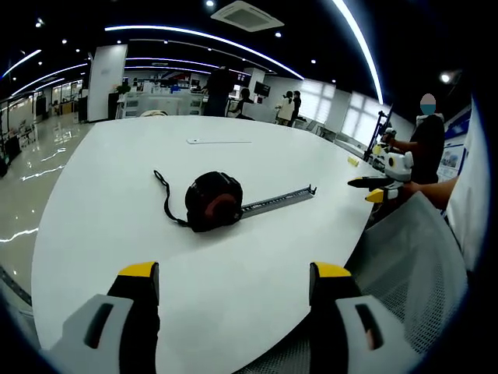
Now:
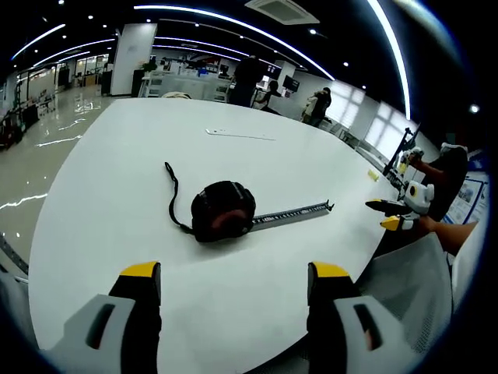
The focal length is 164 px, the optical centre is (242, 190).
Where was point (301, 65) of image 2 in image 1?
[270, 70]
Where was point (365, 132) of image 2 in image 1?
[340, 124]
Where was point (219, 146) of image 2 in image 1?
[200, 152]
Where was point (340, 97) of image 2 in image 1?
[312, 95]
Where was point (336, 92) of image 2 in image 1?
[307, 90]
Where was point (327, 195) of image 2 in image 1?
[309, 181]
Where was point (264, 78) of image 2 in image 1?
[236, 87]
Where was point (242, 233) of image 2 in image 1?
[234, 220]
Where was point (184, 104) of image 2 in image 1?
[163, 119]
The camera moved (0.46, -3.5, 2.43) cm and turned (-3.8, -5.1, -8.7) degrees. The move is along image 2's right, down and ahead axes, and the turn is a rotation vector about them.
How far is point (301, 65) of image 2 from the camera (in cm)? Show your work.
In image 1: (270, 70)
Lens distortion: too large to triangulate
Depth ~ 484.3 cm
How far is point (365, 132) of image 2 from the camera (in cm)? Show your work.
In image 1: (340, 124)
Lens distortion: too large to triangulate
Depth ~ 399.7 cm
